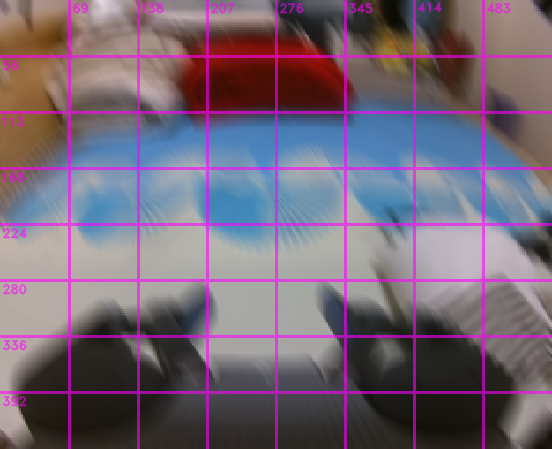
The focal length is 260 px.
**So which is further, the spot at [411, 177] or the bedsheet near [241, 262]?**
spot at [411, 177]

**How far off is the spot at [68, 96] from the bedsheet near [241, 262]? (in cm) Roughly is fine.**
97

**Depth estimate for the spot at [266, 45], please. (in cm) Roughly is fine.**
71

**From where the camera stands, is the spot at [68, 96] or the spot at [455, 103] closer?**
spot at [68, 96]

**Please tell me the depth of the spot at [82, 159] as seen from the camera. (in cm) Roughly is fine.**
66

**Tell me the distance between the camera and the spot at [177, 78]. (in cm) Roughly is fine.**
76

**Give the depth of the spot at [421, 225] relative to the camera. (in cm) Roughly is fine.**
29

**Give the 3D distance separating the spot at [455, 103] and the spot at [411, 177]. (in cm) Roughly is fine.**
125

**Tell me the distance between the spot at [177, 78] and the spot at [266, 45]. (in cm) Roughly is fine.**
33

